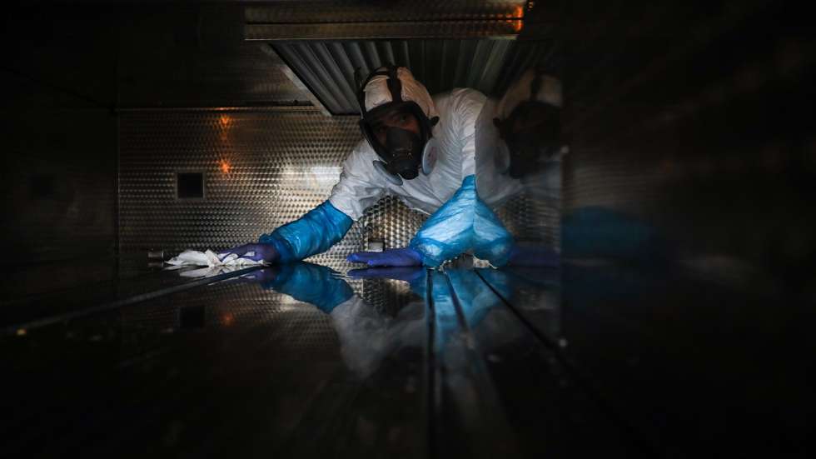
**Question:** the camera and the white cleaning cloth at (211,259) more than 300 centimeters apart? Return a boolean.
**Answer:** false

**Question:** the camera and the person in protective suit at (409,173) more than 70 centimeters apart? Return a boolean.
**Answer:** true

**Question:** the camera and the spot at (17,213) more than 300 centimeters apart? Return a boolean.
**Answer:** false

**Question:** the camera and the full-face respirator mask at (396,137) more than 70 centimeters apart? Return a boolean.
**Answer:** true

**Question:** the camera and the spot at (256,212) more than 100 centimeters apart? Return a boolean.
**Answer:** true

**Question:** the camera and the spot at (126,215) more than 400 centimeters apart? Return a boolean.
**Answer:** false

